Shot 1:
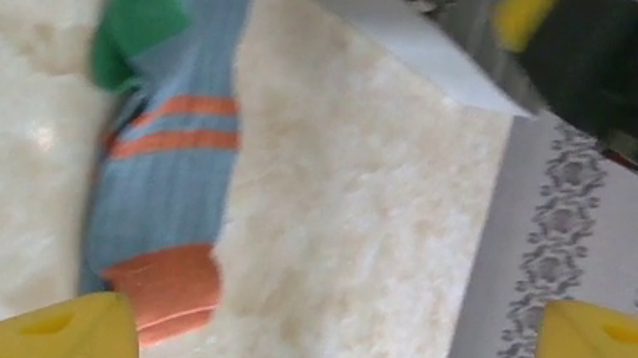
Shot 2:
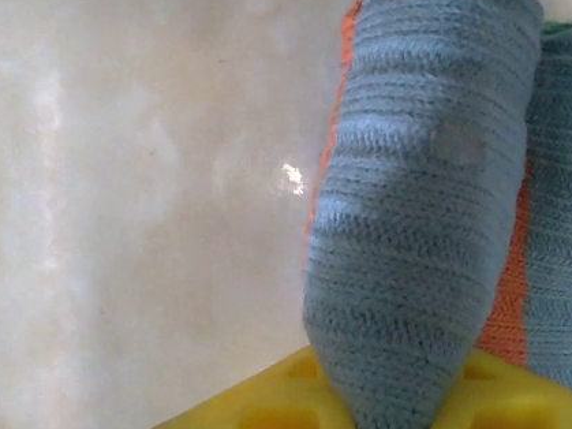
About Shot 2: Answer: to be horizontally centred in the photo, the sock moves left.
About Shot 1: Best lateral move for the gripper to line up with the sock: left.
